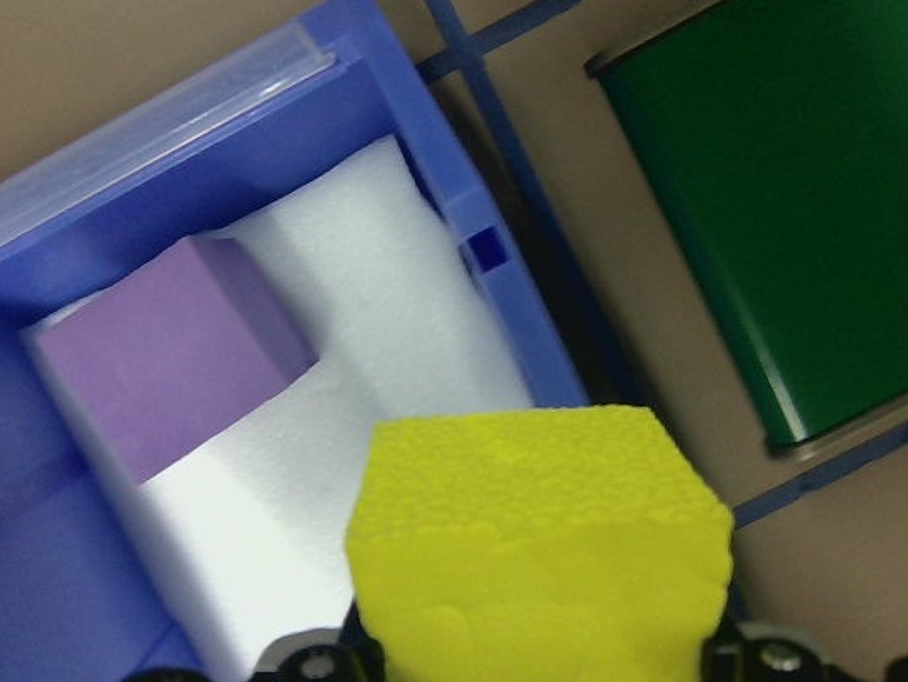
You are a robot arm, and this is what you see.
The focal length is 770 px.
<question>What does the purple block at [177, 349] measure across? Give it in cm.</question>
<answer>7.7 cm</answer>
<question>From where the camera stands, is the purple block at [177, 349] or the yellow block at [540, 552] closer?</question>
<answer>the yellow block</answer>
